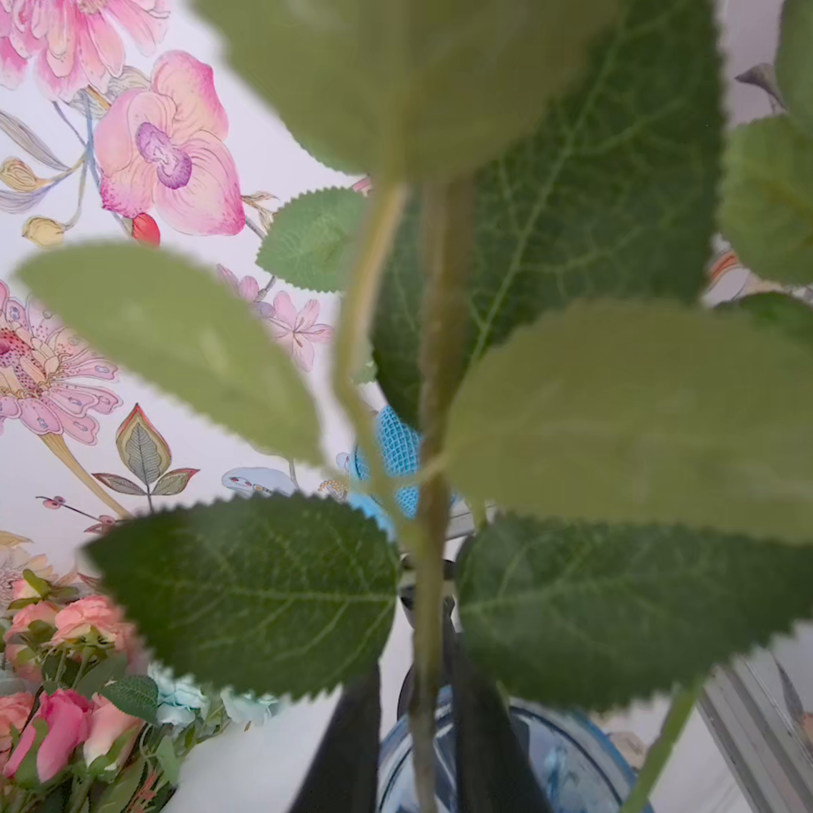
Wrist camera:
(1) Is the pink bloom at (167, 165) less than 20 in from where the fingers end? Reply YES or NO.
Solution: YES.
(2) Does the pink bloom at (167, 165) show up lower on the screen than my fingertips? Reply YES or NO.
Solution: NO.
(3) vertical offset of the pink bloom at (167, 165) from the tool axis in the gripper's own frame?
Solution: 3.2 in up.
